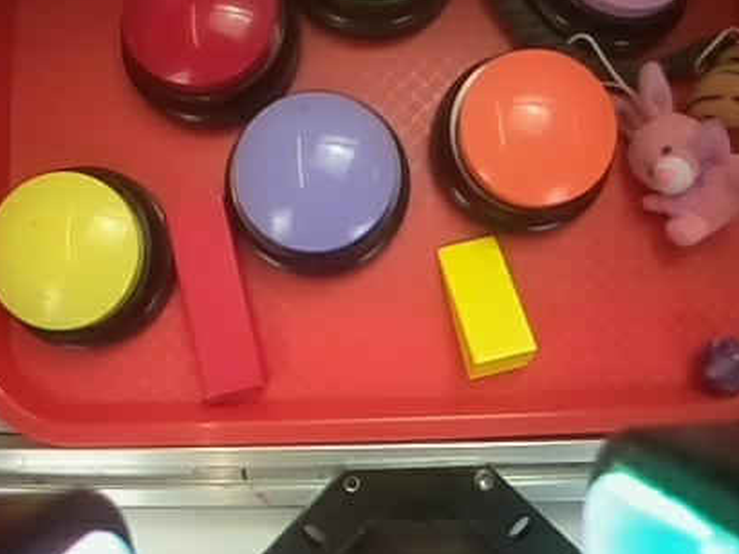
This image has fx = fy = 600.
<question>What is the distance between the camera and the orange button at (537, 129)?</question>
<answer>10.9 inches</answer>
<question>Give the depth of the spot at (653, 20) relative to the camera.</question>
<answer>11.6 inches</answer>
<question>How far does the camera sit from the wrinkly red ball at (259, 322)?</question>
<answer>No wrinkly red ball in view</answer>
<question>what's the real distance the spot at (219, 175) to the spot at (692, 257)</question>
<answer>10.1 inches</answer>
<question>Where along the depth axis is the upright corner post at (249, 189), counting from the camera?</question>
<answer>Not in view</answer>
